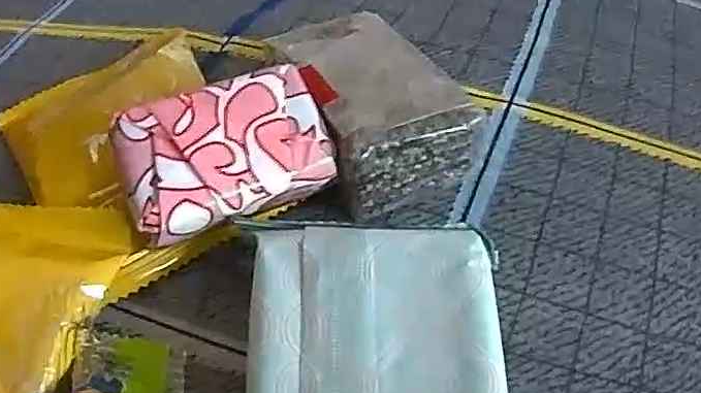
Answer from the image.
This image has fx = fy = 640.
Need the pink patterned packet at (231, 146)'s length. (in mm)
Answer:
48 mm
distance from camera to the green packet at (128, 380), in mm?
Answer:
118 mm
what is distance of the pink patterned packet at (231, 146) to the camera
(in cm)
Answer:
13.7 cm
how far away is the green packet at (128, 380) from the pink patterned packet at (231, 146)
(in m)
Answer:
0.055 m
